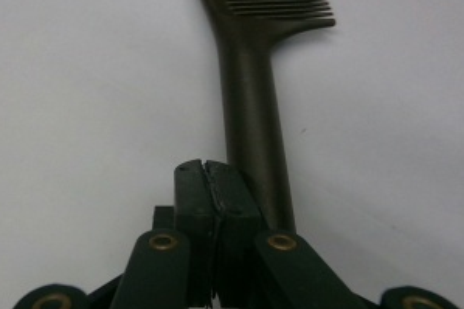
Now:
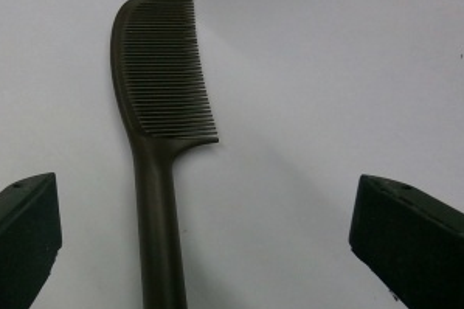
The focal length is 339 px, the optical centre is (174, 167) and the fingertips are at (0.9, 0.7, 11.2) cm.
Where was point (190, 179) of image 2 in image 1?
[295, 74]
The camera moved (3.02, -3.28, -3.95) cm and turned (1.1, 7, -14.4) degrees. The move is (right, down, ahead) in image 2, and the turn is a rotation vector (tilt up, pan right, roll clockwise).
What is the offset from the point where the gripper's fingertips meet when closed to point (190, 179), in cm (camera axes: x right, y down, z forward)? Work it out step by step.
Same point in image 1: (295, 74)
Lens distortion: small
With the camera's turn undone = (295, 74) rotated by (-1.1, -7, 14.4) degrees = (267, 111)
Parallax in x = 267 - 190 = 77 px
Pixels from centre = 267 - 174 = 93 px
Depth = (focal length * move right - pixels from centre * move ahead) / parallax = (339 * 3.02 - 93 * (-3.95)) / 77 = (1023.78 - (-367.35)) / 77 = 1391.13 / 77 = 18.1 cm
Right of the camera = (x - centre x) * depth / focal length = (190 - 174) * 18.1 / 339 = 0.9 cm
Down from the camera = (y - centre y) * depth / focal length = (179 - 167) * 18.1 / 339 = 0.6 cm
Offset = (right, down, depth) - fingertips = (0.9, 0.6, 18.1) - (0.9, 0.7, 11.2) = (0.0, -0.1, 6.9) cm
Would closing now pinch that exact spot? no
